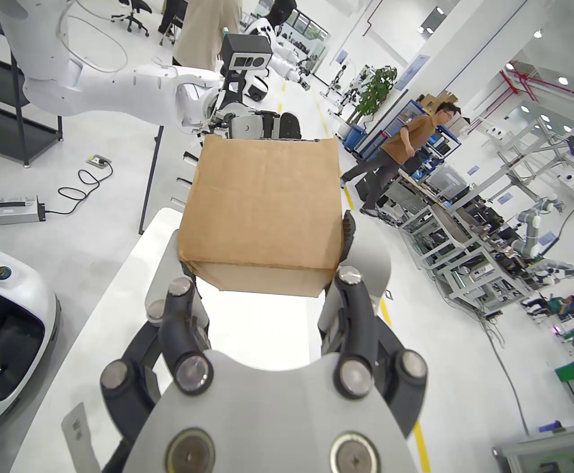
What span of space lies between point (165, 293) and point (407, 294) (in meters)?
3.06

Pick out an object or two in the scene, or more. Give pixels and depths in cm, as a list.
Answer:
- carton (262,215): 10.9 cm

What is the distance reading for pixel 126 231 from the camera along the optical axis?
1335mm

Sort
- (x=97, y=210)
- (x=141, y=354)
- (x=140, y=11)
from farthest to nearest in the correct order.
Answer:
(x=140, y=11) → (x=97, y=210) → (x=141, y=354)

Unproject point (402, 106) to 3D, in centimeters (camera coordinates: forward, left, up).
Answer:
(408.5, -251.9, 246.9)

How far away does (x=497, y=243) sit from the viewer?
2961 millimetres

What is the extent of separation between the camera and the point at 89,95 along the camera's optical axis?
15.67 inches

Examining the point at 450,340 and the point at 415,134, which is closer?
the point at 450,340

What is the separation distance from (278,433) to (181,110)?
0.52 metres

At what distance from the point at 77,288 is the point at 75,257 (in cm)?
18.0

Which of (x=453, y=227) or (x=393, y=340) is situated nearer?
(x=393, y=340)

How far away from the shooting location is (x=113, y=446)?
353 millimetres

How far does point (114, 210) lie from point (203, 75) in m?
1.33

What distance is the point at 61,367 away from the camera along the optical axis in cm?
38.4

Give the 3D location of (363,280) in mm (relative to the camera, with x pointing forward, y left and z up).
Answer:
(84, -34, -20)

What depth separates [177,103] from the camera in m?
0.42

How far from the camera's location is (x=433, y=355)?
2071 mm

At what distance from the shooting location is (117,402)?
60mm
